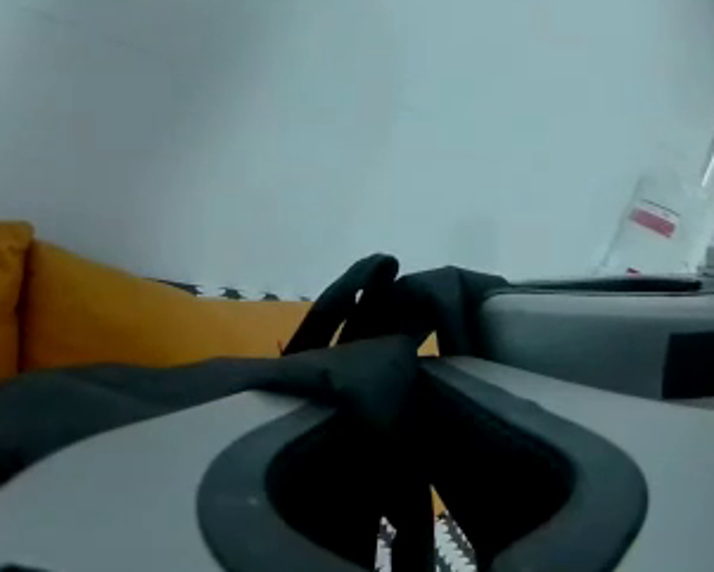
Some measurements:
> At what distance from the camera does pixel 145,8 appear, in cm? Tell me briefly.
Pixel 145,8 appears at a camera distance of 29.7 cm.
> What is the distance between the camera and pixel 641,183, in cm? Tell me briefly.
Along the camera's viewing axis, pixel 641,183 is 113.3 cm out.
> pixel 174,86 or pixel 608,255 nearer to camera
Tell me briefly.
Between pixel 608,255 and pixel 174,86, the nearer to the camera turns out to be pixel 174,86.
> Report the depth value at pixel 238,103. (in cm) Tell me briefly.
The distance between the lens and pixel 238,103 is 40.9 cm.
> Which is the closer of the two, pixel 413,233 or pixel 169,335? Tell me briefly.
Pixel 413,233 and pixel 169,335 differ in depth, and the closer of them is pixel 169,335.
